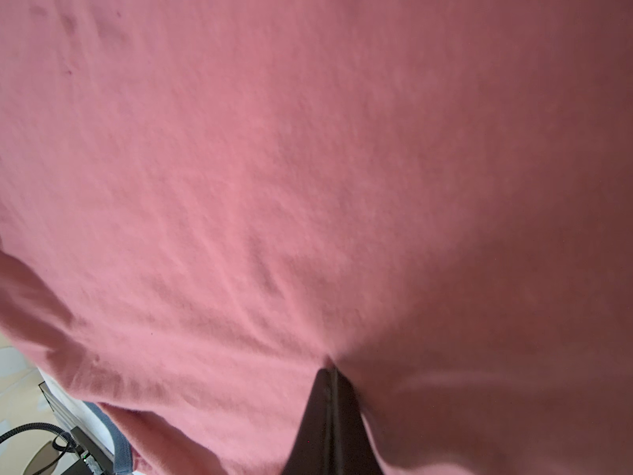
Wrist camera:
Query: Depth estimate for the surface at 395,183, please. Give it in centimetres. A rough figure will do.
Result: 6 cm
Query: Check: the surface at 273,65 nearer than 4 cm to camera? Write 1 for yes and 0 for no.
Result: 0
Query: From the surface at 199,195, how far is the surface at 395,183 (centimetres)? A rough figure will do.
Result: 6 cm
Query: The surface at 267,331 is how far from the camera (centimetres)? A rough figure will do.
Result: 10 cm
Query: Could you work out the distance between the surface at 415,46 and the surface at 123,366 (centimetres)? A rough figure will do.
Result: 24 cm
